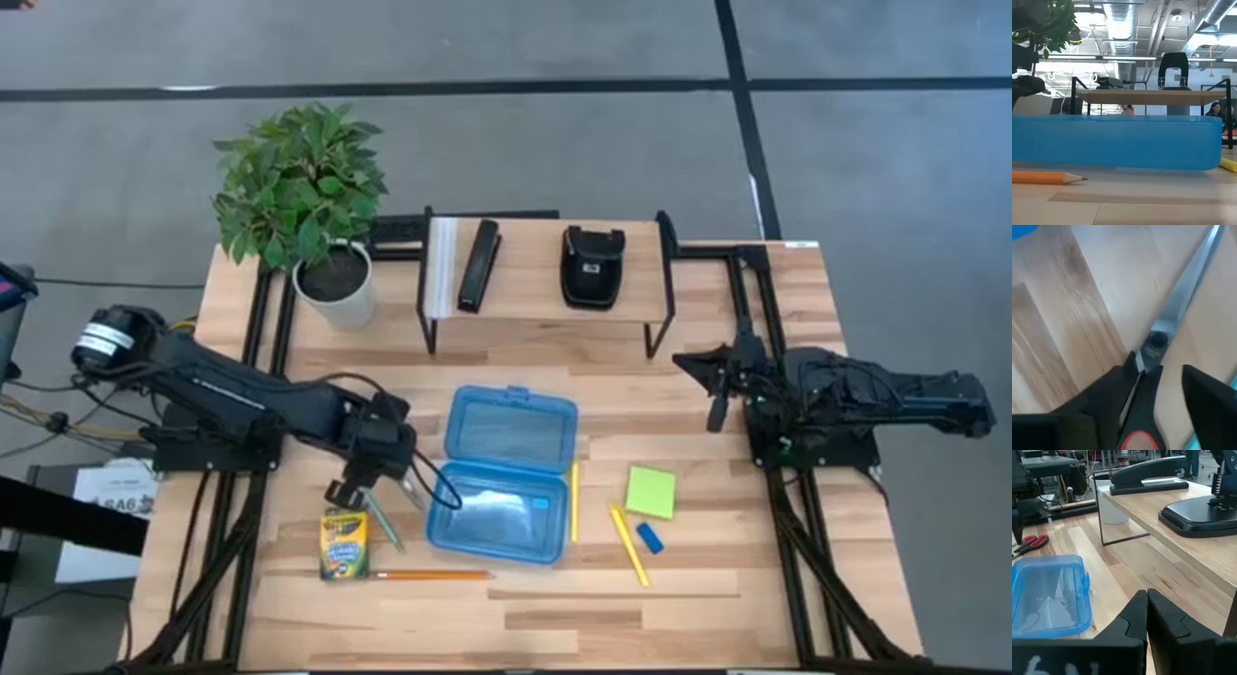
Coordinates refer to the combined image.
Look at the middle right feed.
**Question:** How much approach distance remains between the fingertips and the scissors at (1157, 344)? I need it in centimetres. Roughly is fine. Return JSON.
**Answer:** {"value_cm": 3}

